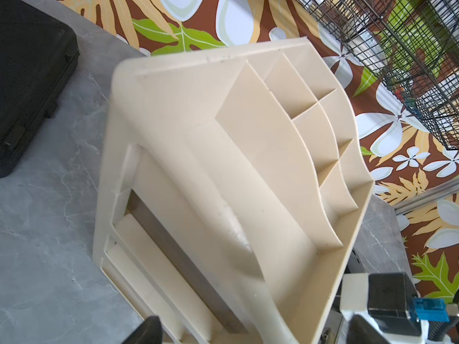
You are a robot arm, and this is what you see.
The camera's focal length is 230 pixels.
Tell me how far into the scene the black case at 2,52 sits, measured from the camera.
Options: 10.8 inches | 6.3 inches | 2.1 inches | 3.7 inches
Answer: 10.8 inches
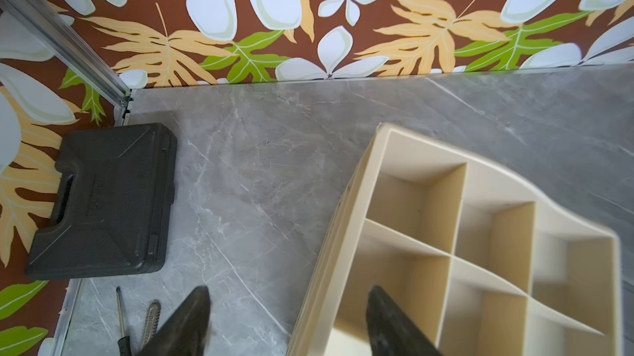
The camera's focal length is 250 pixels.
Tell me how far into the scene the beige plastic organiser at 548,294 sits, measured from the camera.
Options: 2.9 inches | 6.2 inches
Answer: 6.2 inches
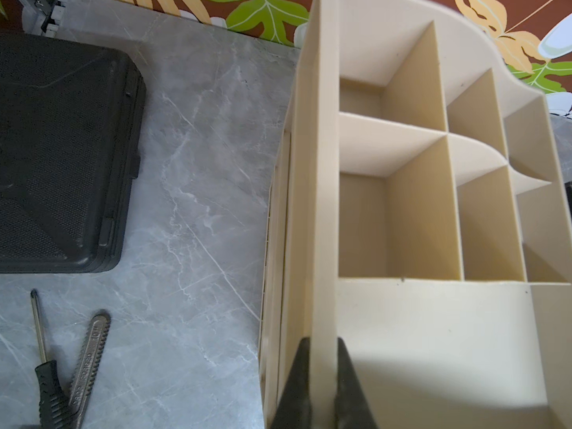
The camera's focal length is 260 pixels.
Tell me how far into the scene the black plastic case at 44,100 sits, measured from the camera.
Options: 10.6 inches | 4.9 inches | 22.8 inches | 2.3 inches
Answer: 10.6 inches
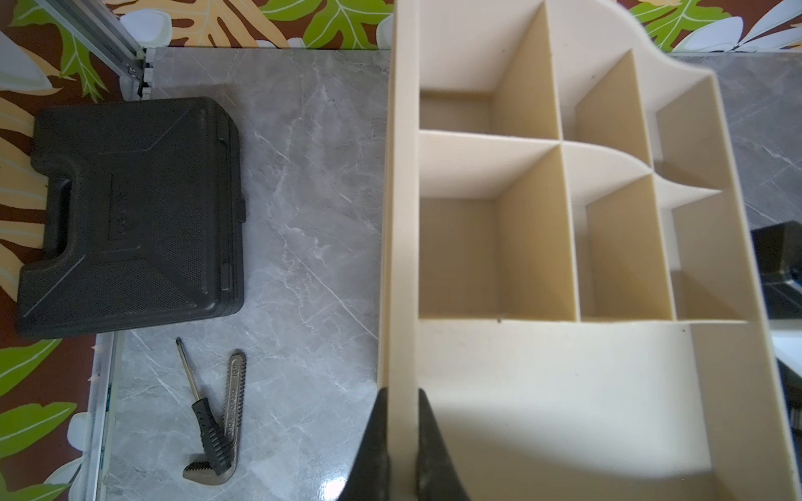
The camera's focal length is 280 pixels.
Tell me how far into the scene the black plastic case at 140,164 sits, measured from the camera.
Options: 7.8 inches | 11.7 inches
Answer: 11.7 inches
